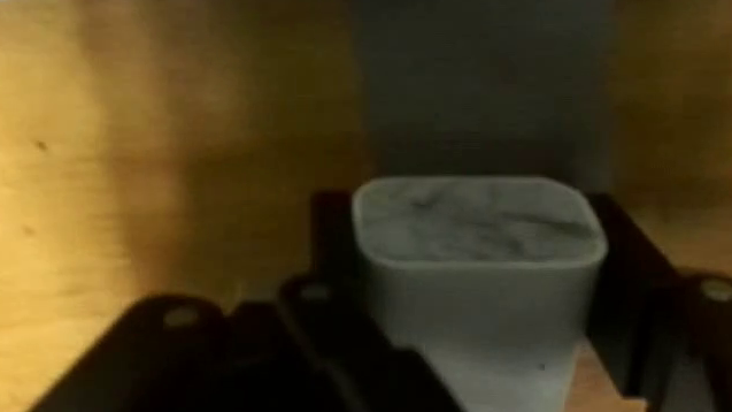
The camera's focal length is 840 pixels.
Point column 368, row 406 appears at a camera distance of four inches.
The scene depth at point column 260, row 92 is six inches.
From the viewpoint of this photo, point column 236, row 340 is five inches away.
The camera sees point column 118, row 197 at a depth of seven inches.
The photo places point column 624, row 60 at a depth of six inches.
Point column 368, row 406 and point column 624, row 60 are four inches apart.
